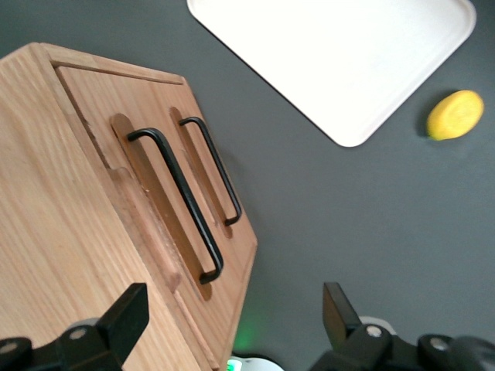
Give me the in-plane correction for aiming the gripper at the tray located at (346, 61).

160 mm right and 210 mm up, then it's aligned.

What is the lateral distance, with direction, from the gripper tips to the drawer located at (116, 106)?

119 mm left to line up with the drawer located at (116, 106).

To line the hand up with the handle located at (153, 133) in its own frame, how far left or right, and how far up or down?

The alignment correction needed for the handle located at (153, 133) in the end effector's frame is 79 mm left and 85 mm up.

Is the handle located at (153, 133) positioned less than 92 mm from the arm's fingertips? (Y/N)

N

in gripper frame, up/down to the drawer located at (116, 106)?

That's 112 mm up, gripper frame.

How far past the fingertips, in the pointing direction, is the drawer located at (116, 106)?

141 mm along the approach axis.

